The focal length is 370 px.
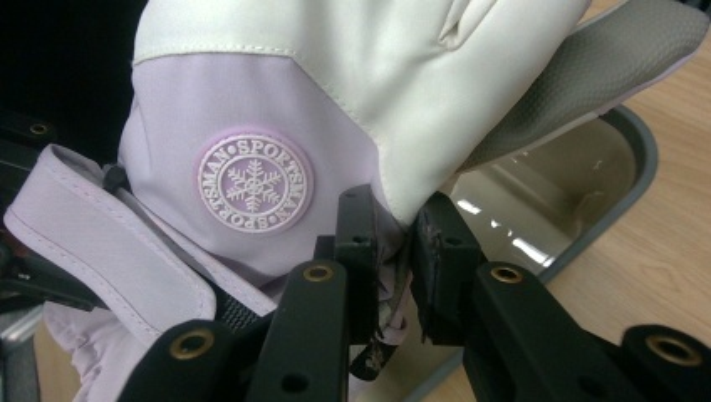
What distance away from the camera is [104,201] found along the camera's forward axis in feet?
0.358

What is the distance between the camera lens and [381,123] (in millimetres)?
87

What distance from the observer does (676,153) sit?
243 mm

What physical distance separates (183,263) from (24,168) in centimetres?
7.7

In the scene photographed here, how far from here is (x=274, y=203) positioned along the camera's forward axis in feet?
0.294

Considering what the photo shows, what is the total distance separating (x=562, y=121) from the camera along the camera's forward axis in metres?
0.093

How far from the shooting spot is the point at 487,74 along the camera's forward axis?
0.077m

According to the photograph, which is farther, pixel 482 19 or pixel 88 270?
pixel 88 270

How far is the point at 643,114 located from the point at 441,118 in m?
0.264

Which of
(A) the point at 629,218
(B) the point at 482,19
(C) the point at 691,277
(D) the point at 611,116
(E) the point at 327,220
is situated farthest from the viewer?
(A) the point at 629,218

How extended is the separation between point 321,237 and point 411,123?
0.034 meters

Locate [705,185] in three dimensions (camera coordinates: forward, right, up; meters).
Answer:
(0.230, 0.222, 0.010)

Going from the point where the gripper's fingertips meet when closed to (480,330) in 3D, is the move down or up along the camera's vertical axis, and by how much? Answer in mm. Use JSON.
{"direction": "down", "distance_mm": 19}

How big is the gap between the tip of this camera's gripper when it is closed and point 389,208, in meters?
0.018

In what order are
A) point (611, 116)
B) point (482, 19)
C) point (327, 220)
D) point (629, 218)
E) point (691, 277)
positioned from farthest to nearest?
point (629, 218)
point (691, 277)
point (611, 116)
point (327, 220)
point (482, 19)

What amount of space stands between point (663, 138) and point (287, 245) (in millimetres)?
282

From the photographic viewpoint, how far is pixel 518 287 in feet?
0.213

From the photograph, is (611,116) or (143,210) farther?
(611,116)

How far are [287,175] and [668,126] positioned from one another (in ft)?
0.954

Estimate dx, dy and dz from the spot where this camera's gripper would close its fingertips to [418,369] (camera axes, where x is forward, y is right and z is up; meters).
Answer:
(0.117, 0.031, -0.100)

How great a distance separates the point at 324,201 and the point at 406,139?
0.026 meters

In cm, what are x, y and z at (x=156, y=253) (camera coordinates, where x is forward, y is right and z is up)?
(11.1, -6.1, -1.6)

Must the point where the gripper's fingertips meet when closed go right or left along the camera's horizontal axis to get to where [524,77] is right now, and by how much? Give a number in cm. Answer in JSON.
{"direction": "right", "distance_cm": 2.8}

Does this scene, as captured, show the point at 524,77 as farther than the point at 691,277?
No

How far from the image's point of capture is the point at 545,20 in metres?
0.076

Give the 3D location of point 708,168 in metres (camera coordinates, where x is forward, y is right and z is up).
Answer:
(0.234, 0.228, 0.021)

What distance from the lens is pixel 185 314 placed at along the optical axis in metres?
0.112
